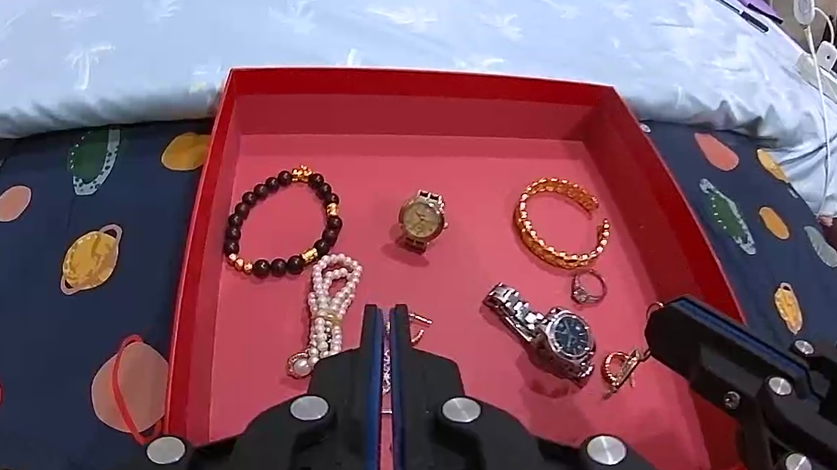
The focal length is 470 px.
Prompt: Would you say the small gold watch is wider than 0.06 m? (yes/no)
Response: No

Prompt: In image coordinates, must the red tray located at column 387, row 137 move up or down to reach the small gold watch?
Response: Down

